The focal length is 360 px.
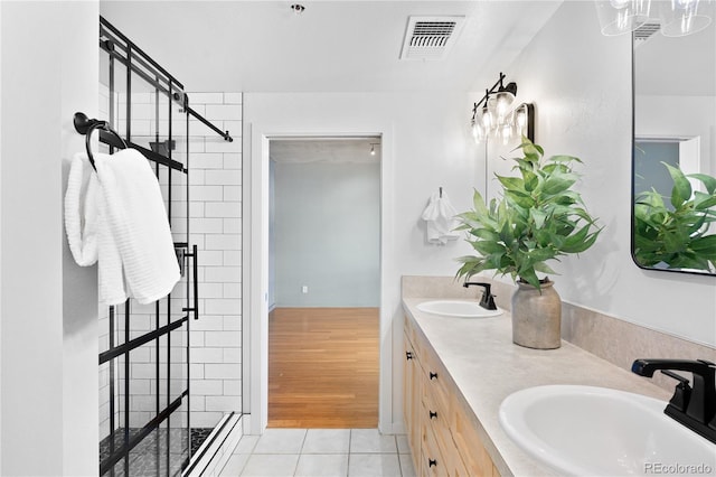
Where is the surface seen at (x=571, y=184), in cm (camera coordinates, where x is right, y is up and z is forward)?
(76, 19, 130)

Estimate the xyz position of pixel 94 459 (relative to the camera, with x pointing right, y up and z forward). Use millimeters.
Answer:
(-606, -508, 839)

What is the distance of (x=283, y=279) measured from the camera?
6500 mm

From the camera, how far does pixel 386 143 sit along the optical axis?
2.52 m

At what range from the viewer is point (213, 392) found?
2521 millimetres

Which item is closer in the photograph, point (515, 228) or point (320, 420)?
point (515, 228)

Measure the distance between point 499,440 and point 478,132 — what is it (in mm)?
1972

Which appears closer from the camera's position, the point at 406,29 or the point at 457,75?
the point at 406,29

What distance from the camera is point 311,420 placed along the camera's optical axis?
2.67 meters

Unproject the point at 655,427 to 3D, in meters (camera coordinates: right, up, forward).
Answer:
(0.66, -0.42, 0.81)

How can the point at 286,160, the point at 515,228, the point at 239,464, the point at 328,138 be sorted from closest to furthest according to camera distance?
the point at 515,228, the point at 239,464, the point at 328,138, the point at 286,160

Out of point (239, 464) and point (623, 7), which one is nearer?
point (623, 7)

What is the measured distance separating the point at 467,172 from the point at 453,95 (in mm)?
544

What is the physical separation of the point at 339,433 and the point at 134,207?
2.26 metres

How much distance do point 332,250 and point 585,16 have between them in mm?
5361

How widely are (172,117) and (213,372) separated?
5.53 ft

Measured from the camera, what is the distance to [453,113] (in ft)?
8.37

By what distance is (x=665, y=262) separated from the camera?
105 cm

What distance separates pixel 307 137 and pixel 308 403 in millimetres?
2073

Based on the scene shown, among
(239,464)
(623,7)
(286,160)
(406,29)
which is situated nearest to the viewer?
(623,7)

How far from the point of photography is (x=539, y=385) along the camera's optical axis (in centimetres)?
101

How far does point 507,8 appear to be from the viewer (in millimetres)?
1618

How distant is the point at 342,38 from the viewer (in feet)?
6.07
